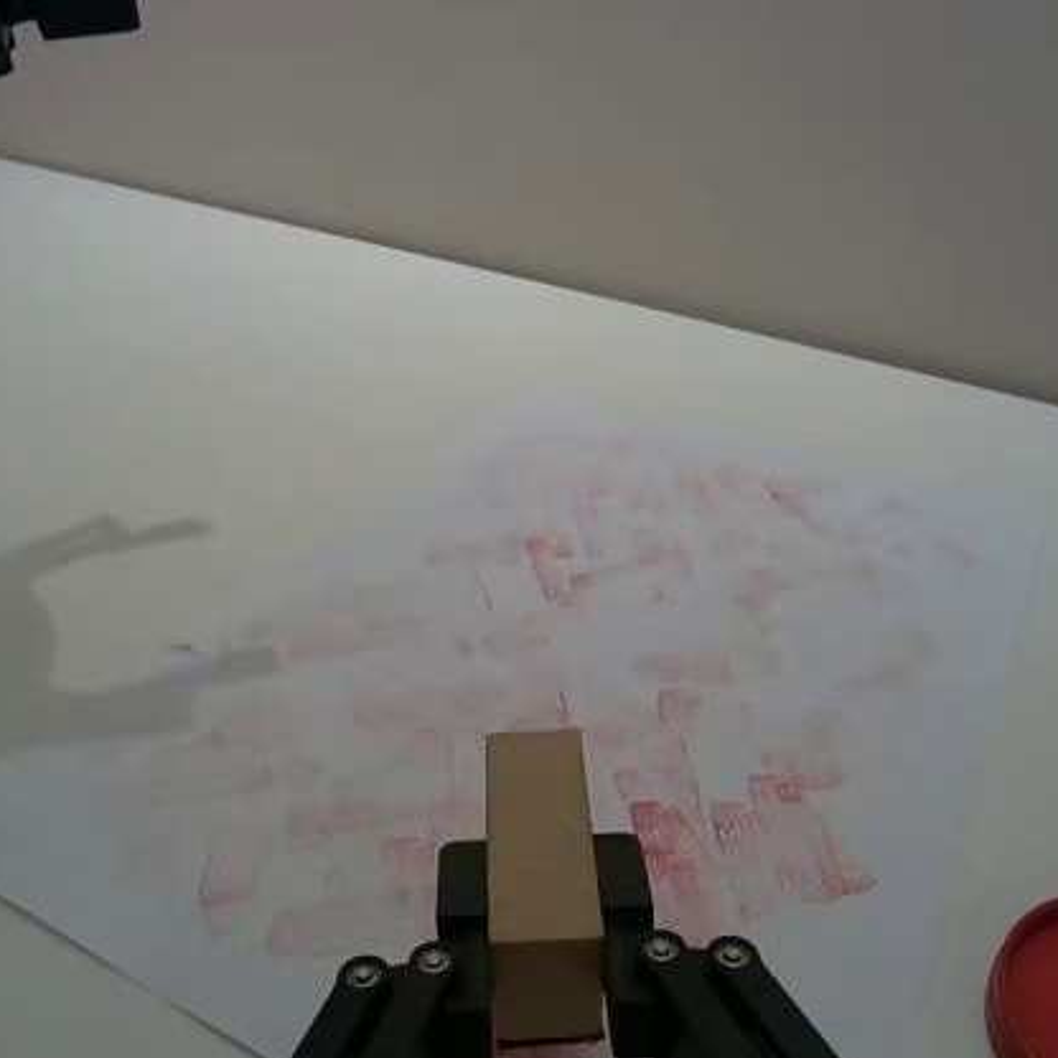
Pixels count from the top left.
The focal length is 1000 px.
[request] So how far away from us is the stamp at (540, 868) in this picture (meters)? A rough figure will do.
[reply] I'd say 0.16 meters.
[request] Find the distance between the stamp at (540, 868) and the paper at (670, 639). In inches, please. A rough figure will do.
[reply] Somewhere around 6 inches.
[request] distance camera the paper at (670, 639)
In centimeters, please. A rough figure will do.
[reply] That's 29 centimeters.
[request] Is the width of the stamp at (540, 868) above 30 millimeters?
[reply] No.
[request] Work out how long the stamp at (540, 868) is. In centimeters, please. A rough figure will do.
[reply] About 5 centimeters, I think.
